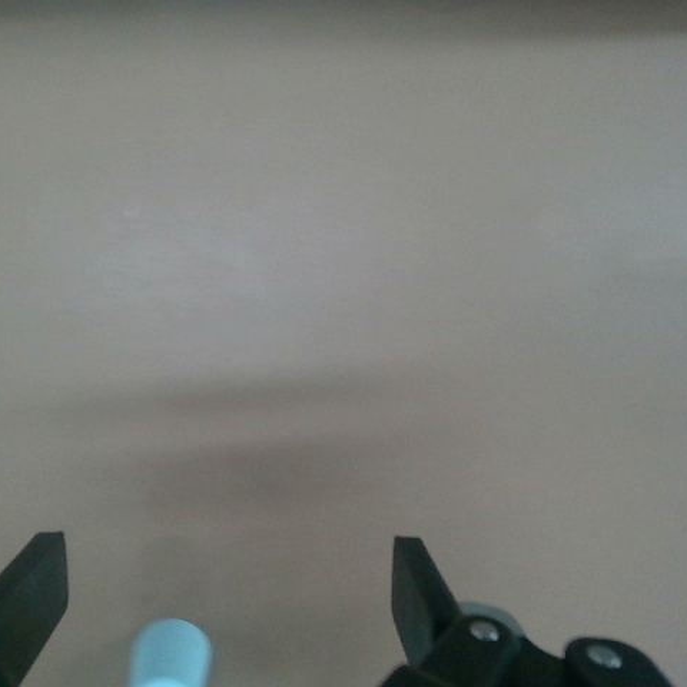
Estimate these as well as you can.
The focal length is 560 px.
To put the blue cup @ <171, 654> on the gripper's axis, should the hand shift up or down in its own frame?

Shift down.

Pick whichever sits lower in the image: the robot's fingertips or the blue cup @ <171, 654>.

In the image, the blue cup @ <171, 654> appears lower than the robot's fingertips.

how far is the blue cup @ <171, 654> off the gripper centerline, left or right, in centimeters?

Approximately 7.9cm left.

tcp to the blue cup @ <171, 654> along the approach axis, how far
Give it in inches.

Roughly 12.5in ahead of the tips.

